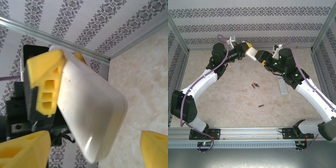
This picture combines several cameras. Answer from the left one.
the wider white casing at (91, 115) left-right offset: left 3mm
distance camera to the wider white casing at (91, 115): 89mm
